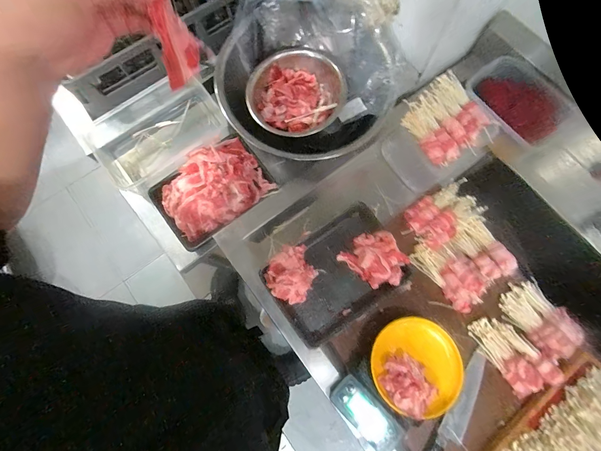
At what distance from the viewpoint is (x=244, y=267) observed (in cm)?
58.7

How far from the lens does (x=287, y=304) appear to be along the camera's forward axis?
51.8 centimetres

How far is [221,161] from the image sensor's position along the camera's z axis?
1.938 feet

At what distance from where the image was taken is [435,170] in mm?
628

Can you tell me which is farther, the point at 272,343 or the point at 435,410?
the point at 272,343

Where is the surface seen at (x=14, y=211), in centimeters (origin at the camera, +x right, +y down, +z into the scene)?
(-32.1, -1.6, 33.6)

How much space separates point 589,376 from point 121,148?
989 mm

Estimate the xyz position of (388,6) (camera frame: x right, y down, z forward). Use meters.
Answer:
(0.169, -0.419, 0.574)

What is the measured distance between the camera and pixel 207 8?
24.68 inches

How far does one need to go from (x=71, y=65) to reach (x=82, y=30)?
0.123 ft

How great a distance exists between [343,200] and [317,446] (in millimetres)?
1151

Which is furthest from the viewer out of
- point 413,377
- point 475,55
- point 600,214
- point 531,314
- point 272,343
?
point 272,343

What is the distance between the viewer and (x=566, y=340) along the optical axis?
0.505m

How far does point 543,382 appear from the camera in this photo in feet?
1.591

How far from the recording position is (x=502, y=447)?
49.5 centimetres

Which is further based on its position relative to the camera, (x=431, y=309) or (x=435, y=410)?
(x=431, y=309)

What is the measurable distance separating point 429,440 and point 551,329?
282 mm

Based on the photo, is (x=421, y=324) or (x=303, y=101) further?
(x=303, y=101)

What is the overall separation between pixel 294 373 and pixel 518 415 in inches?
34.96

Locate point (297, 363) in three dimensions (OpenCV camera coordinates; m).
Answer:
(-0.014, 0.577, 1.253)

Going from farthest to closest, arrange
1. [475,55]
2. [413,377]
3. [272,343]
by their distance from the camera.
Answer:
[272,343] → [475,55] → [413,377]

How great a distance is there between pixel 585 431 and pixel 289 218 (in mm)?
586

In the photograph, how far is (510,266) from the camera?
554mm
